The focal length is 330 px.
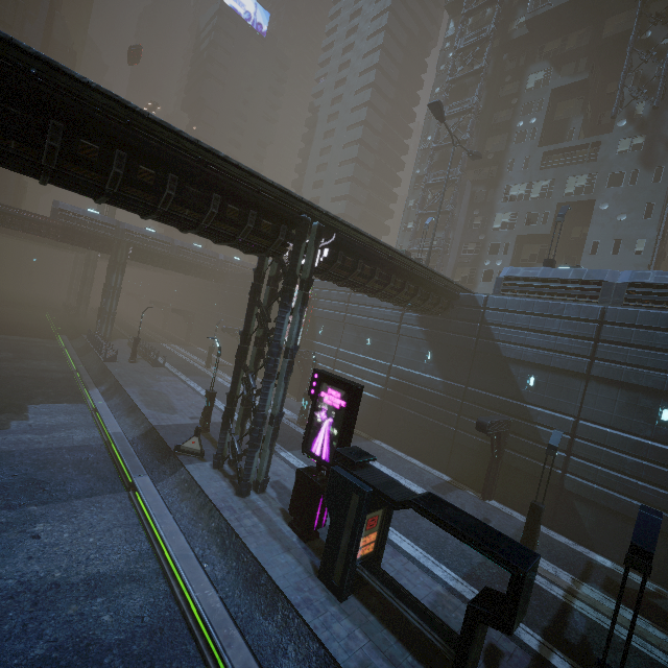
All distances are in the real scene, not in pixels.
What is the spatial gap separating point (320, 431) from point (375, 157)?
5489 cm

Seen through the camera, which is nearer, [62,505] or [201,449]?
[62,505]

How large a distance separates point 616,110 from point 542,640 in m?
37.2

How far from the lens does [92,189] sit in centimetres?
952

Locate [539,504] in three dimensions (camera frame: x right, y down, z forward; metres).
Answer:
(8.58, 7.14, 13.97)

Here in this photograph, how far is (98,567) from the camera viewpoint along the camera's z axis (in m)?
10.5

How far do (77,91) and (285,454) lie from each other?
57.1 ft

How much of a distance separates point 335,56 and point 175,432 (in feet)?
231

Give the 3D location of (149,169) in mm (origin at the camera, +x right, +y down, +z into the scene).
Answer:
(-5214, -4653, 9453)

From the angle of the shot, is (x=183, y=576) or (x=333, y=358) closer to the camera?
(x=183, y=576)

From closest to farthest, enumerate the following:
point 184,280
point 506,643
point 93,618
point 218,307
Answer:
1. point 93,618
2. point 506,643
3. point 218,307
4. point 184,280

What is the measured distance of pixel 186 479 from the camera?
15.0 m

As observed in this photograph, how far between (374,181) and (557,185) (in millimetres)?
30680

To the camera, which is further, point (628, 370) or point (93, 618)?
point (628, 370)

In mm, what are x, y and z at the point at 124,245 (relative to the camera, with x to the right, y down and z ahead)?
(-25924, -10926, 41375)

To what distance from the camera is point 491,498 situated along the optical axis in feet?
63.2

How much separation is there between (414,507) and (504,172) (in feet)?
126

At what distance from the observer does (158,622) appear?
9180 millimetres

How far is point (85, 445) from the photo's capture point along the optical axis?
1752 cm

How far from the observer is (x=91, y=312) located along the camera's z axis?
6050cm

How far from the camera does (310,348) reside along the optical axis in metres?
32.7

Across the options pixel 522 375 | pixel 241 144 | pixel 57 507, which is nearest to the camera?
pixel 57 507

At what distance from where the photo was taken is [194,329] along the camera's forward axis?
175 feet
